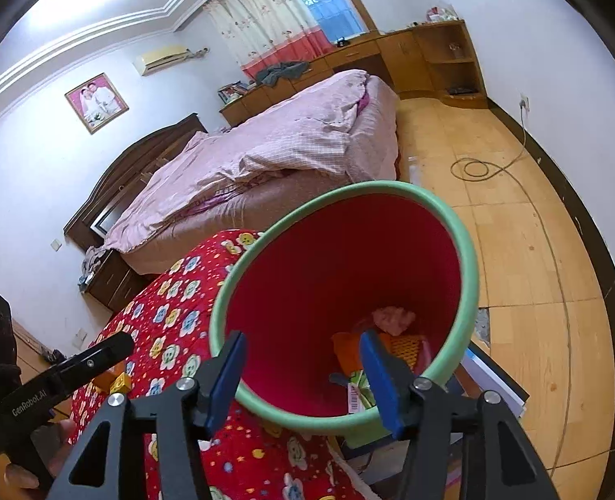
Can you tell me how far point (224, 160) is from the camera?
1.220 meters

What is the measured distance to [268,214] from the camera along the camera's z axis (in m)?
0.819

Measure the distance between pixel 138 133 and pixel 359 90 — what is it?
2309 mm

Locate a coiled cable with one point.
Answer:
[475, 166]

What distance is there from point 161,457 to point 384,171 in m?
0.953

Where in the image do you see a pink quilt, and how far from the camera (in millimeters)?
(284,150), 686 millimeters

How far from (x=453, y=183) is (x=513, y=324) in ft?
2.543

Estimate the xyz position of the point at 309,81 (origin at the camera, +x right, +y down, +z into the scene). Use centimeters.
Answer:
(3.0, -199.4, 250.1)

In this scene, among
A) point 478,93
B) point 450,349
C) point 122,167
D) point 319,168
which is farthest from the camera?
point 122,167

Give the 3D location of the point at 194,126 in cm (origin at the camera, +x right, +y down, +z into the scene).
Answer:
(-138.8, -156.9, 265.1)

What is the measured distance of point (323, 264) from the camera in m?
0.330

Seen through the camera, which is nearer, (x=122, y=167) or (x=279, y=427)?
(x=279, y=427)

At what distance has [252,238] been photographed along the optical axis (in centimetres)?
46.9

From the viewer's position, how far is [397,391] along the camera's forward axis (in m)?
0.070

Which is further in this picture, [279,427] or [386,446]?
[386,446]

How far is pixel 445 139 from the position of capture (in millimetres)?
1393

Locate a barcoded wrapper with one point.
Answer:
(356, 396)

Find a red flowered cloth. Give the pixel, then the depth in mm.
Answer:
(165, 314), 337 mm

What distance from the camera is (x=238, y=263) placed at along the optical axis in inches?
11.02

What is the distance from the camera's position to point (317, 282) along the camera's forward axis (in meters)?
0.342

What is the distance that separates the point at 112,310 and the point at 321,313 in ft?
6.337
